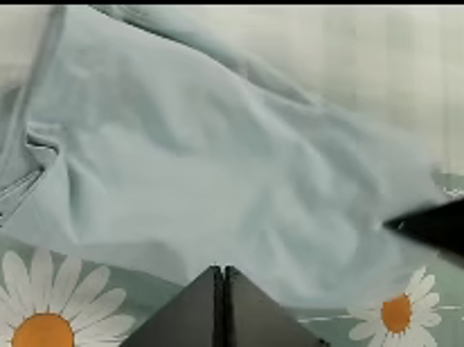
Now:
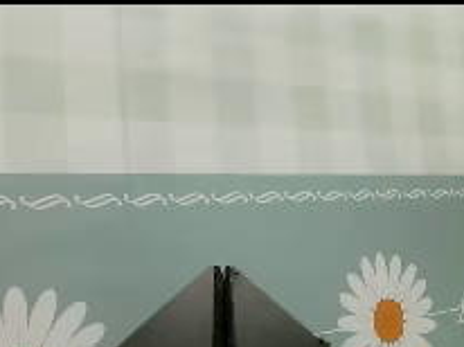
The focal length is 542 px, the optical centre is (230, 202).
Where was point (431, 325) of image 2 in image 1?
[436, 320]
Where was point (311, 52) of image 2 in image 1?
[343, 42]
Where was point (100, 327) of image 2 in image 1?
[121, 293]
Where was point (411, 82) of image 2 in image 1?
[437, 79]
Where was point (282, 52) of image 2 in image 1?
[315, 39]
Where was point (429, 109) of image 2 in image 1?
[452, 107]
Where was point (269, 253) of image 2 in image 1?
[287, 236]
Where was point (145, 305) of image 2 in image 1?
[165, 275]
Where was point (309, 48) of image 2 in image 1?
[341, 37]
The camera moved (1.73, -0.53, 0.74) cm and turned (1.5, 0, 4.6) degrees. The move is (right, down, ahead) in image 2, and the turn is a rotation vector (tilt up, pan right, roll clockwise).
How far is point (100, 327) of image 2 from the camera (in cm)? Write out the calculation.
Match in image 1: (121, 293)
Lens distortion: small
Corrected for the turn = (121, 293) rotated by (-1.5, 0, -4.6) degrees = (129, 316)
Parallax in x = 129 - 100 = 29 px
Pixels from centre = 129 - 230 = -101 px
Depth = (focal length * move right - pixels from centre * move ahead) / parallax = (542 * 1.73 - (-101) * 0.74) / 29 = (937.66 - (-74.74)) / 29 = 1012.4 / 29 = 34.9 cm
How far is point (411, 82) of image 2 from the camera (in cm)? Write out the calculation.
Match in image 1: (437, 79)
Lens distortion: small
Corrected for the turn = (437, 79) rotated by (-1.5, 0, -4.6) degrees = (426, 78)
Parallax in x = 426 - 411 = 15 px
Pixels from centre = 426 - 230 = 196 px
Depth = (focal length * move right - pixels from centre * move ahead) / parallax = (542 * 1.73 - 196 * 0.74) / 15 = (937.66 - 145.04) / 15 = 792.62 / 15 = 52.8 cm
